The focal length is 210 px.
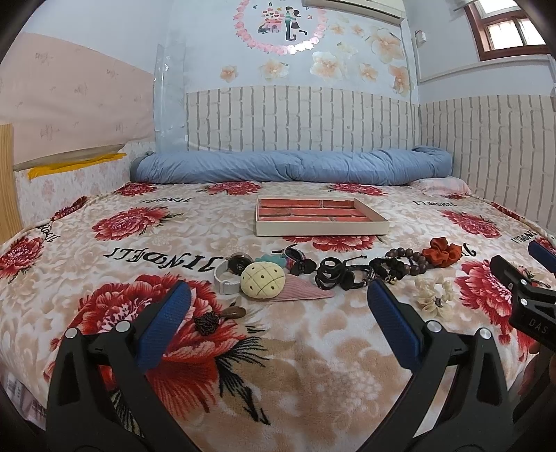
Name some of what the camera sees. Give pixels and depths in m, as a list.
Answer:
- rolled blue quilt (292, 167): 1.078 m
- pineapple plush clip (263, 280): 0.264 m
- white watch (226, 275): 0.331 m
- brown pendant (236, 312): 0.249 m
- cream tray (320, 228): 0.480 m

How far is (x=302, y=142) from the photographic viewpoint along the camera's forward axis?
56.78 inches

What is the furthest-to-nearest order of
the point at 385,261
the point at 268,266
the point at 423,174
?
the point at 423,174 → the point at 385,261 → the point at 268,266

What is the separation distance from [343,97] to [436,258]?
139.9 cm

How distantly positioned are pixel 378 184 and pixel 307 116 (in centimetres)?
70.2

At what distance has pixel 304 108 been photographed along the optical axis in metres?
1.354

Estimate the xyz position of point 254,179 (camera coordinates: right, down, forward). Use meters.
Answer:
(-0.118, -0.213, 1.088)

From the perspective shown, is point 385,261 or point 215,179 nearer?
point 385,261

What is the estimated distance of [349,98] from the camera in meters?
1.323

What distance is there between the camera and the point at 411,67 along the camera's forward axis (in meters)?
1.181

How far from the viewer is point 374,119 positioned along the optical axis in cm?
137.3

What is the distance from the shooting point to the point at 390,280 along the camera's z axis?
29.4cm

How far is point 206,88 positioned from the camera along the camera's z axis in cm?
128.1

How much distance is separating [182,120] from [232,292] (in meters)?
1.490

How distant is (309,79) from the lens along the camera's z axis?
4.185ft

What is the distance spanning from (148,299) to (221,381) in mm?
165

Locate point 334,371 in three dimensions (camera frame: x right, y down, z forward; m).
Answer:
(0.053, 0.139, 0.159)

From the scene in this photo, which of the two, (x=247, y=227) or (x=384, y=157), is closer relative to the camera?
(x=247, y=227)
